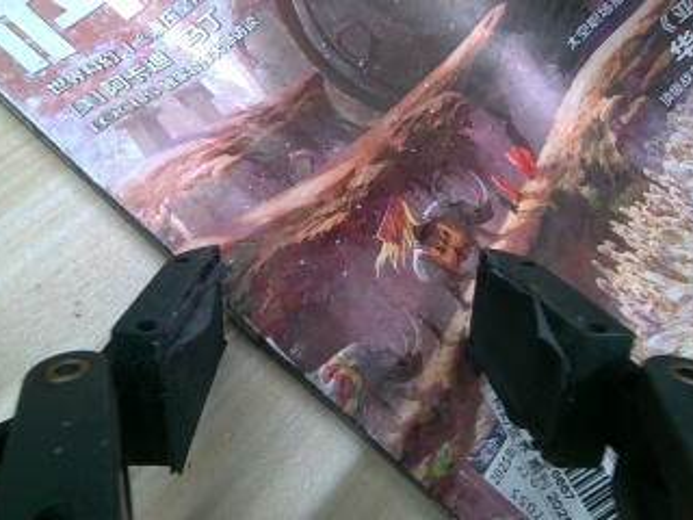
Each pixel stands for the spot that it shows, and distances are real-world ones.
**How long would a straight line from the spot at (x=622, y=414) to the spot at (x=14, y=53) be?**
It comes to 17.2 centimeters.

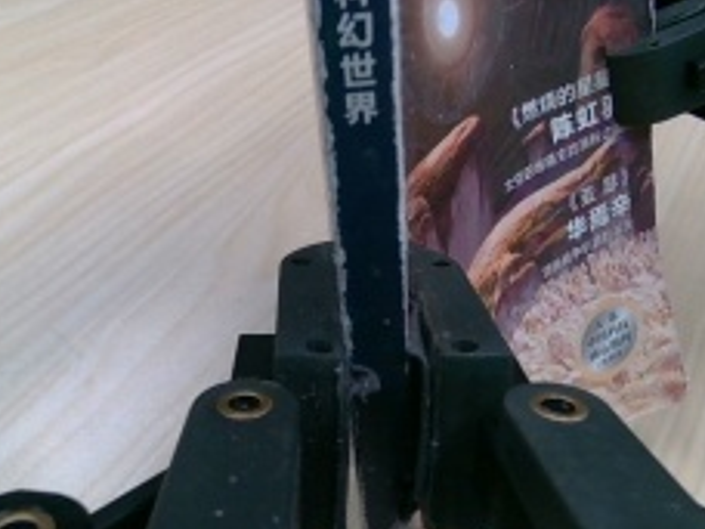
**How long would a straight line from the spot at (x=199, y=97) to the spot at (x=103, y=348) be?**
It comes to 17.4 centimeters.

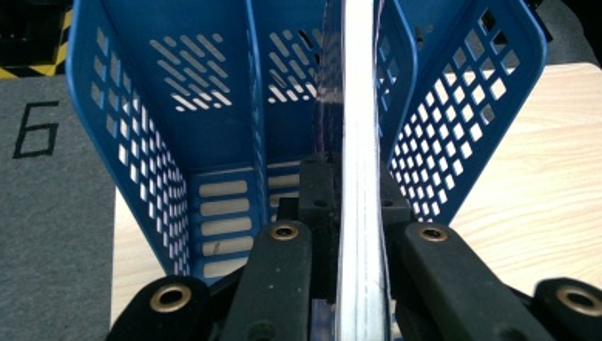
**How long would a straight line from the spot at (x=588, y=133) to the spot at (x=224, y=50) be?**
It comes to 57.8 centimeters.

